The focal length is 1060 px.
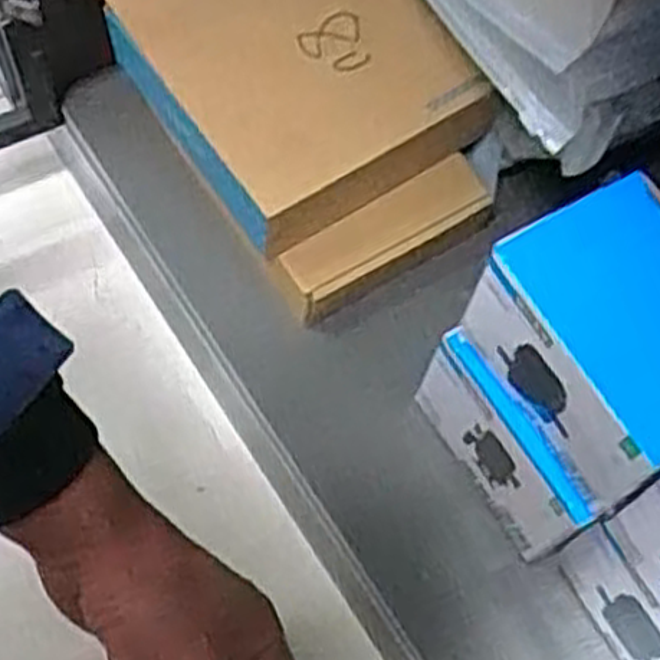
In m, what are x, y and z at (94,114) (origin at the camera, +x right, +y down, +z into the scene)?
(-0.154, -0.140, 0.689)

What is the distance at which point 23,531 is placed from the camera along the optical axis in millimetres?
417

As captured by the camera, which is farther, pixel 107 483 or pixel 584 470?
pixel 584 470

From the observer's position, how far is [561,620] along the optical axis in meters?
0.59

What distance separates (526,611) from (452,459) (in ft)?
0.32

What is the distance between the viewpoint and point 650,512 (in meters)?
0.47

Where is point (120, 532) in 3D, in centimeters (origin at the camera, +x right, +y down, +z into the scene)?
(-8.5, 8.2, 42.0)

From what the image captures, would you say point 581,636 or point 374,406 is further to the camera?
point 374,406

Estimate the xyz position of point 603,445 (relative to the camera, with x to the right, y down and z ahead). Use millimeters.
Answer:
(118, 50, 460)

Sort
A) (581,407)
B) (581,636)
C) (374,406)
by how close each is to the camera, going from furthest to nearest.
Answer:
(374,406), (581,636), (581,407)

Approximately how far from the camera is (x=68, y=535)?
413mm

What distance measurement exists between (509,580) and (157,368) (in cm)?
27.3

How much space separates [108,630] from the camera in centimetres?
42.4

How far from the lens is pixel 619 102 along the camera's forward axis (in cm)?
55.0

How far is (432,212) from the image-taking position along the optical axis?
0.63 metres

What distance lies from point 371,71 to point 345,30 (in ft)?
0.10

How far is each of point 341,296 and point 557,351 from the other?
0.20m

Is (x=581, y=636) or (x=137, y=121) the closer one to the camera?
(x=581, y=636)

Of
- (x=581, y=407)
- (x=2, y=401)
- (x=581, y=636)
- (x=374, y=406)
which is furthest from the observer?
(x=374, y=406)

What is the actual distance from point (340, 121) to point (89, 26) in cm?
17.7

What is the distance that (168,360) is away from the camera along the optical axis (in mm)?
718

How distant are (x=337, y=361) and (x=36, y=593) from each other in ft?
0.78

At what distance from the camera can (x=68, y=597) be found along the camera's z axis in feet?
1.40
